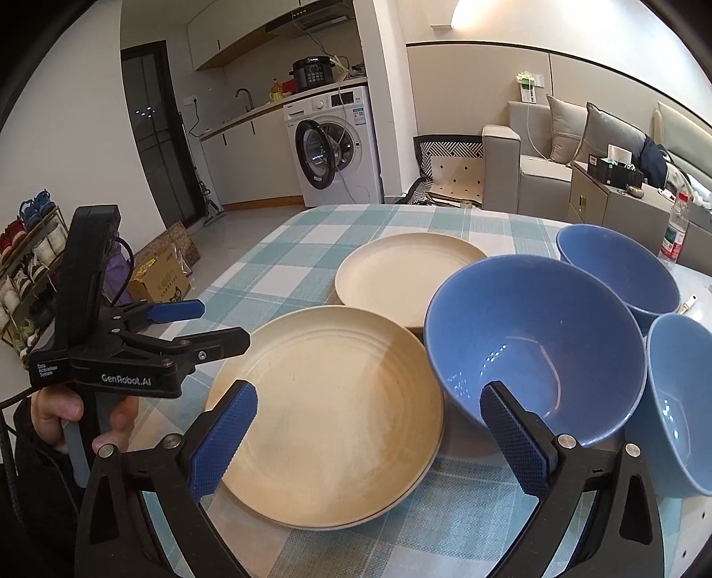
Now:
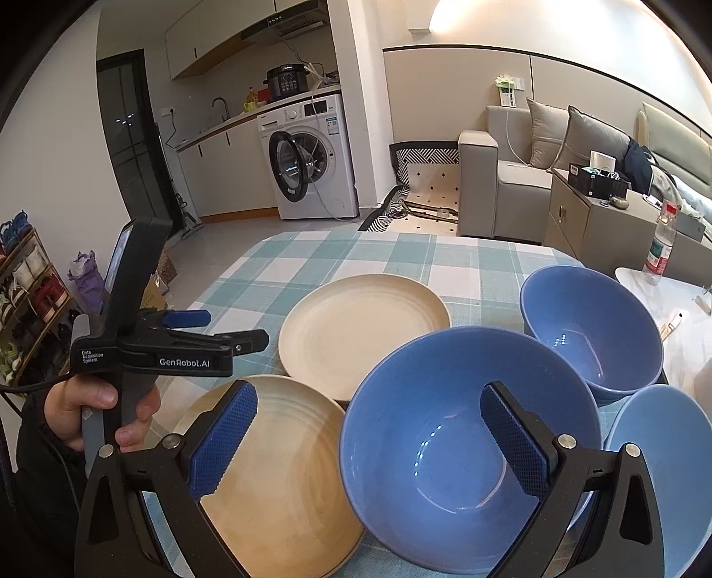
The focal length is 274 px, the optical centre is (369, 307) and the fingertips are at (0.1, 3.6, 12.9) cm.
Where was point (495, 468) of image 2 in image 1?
[549, 391]
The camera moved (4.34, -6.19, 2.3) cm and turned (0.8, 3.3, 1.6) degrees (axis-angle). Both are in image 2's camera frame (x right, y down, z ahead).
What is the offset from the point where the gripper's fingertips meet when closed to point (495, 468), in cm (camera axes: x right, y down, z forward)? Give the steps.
Match in image 1: (549, 391)
Lens distortion: too large to triangulate
Depth by eye ≈ 17.0 cm
Right of the camera ≈ 9.9 cm
Down from the camera ≈ 12.6 cm
From the fingertips = (right, down, depth) - fingertips = (9.9, 12.6, 17.0) - (0.1, 3.6, 12.9) = (9.8, 9.0, 4.1) cm
Between the fingers? no
